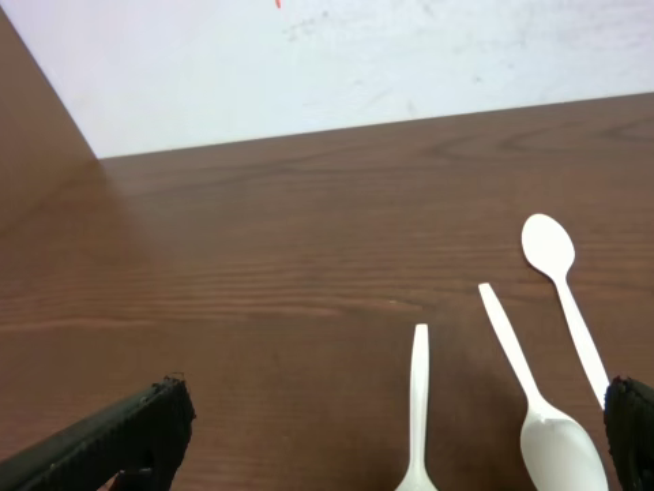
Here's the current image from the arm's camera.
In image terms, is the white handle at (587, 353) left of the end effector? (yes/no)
no
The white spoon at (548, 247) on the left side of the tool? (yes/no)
no
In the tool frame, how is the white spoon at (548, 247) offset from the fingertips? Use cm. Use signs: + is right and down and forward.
12.3, 8.2, 24.2
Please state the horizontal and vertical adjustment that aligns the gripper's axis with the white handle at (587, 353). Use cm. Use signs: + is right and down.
12.2, 10.9
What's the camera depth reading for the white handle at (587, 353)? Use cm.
27.5
